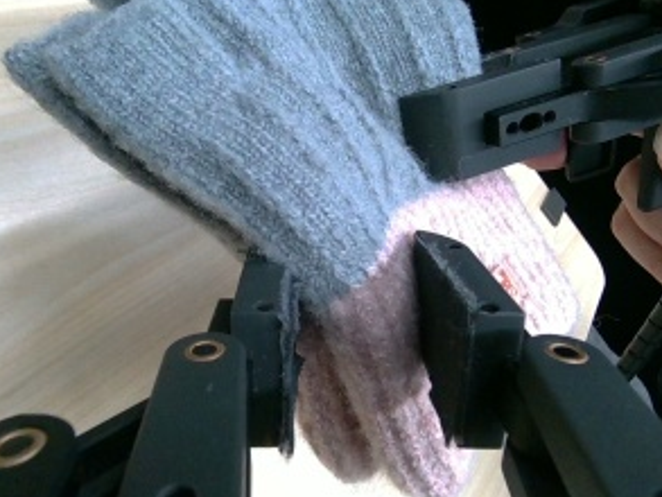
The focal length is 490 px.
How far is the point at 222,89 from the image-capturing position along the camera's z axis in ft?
0.273

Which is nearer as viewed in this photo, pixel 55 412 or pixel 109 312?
pixel 55 412

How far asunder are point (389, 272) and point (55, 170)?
0.157m

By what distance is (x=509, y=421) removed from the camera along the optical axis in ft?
0.241

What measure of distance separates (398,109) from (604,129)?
0.168 feet

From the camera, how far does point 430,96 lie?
11.9cm

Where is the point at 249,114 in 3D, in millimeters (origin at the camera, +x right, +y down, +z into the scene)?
(-14, -23, 84)

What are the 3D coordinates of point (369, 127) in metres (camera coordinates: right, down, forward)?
(0.009, -0.030, 0.120)

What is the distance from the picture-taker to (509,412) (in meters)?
0.073

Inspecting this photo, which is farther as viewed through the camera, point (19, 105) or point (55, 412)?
point (19, 105)

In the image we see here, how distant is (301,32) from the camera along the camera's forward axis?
106 mm

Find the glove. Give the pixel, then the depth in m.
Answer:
(285, 116), 0.088 m

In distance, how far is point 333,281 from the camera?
0.088m

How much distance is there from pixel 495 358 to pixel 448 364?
10 mm

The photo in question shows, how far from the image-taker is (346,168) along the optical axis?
0.304 feet

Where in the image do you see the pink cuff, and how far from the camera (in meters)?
(376, 400), 0.091 meters

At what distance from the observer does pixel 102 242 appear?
0.189 meters

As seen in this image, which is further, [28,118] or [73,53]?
[28,118]

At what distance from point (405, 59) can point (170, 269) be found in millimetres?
129
